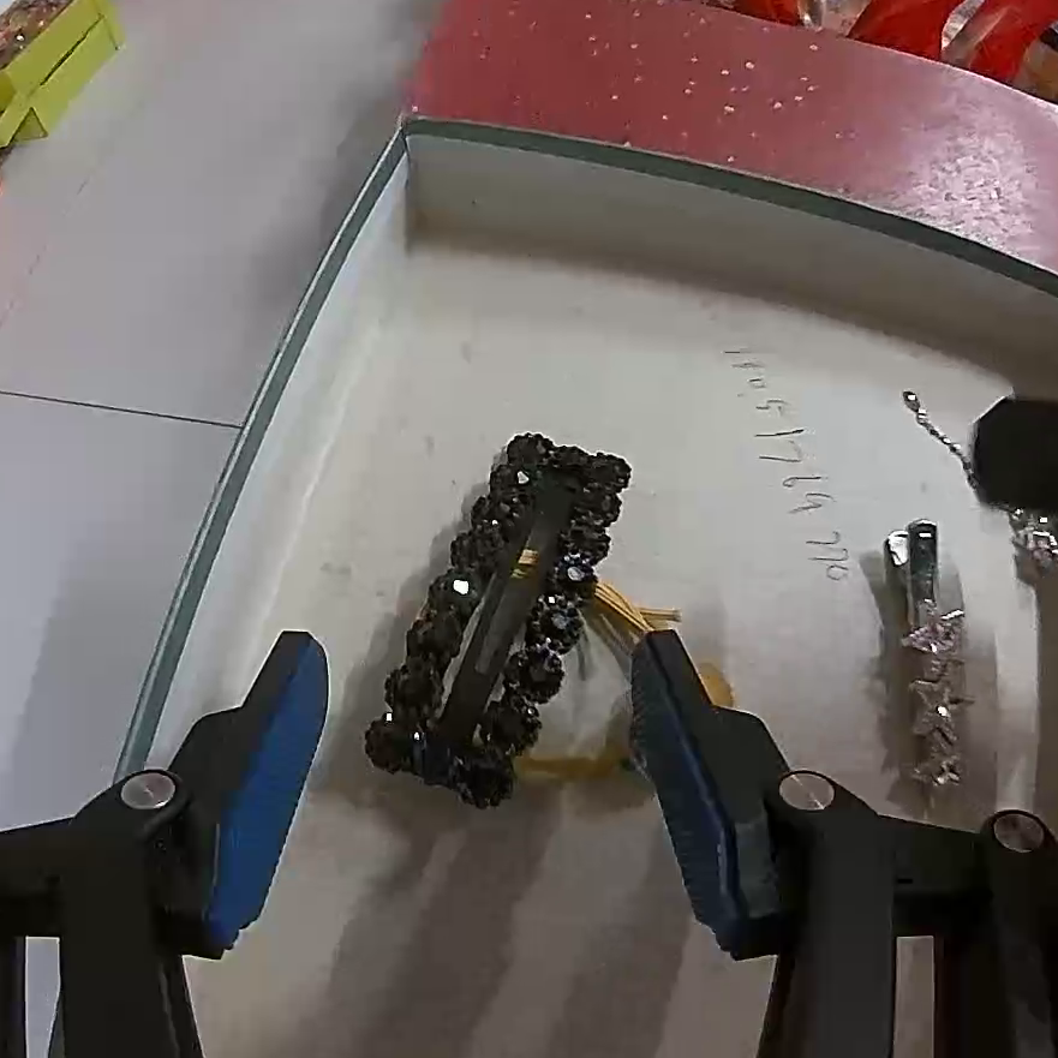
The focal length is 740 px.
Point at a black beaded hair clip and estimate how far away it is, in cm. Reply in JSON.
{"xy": [554, 496], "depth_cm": 15.2}
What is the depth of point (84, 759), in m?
0.65
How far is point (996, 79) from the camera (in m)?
0.39
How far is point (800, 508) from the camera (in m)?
0.16
